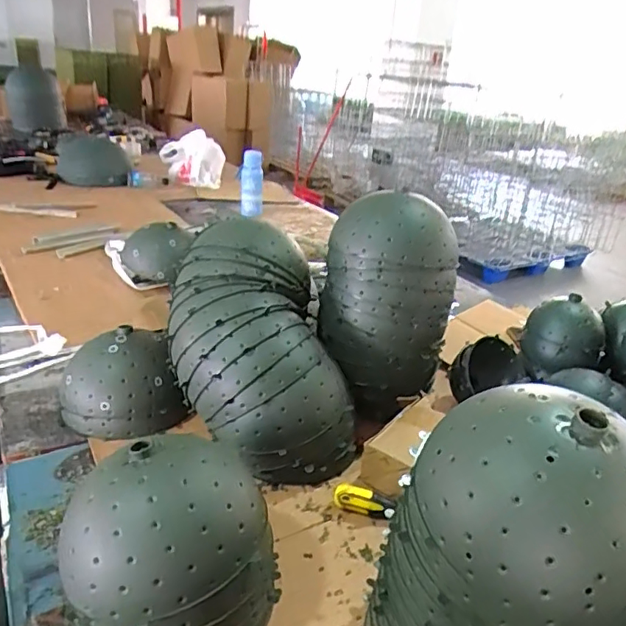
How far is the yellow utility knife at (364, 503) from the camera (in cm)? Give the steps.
Edges: (333, 493), (395, 510)
Actual size across the view ≈ 8.4 cm
Size in the image = √((395 - 333)² + (510 - 493)²) = 64 px
Focal length ≈ 550 px
Distance = focal length × actual size / size in the image = 550 × 8.4 / 64 = 72.2 cm
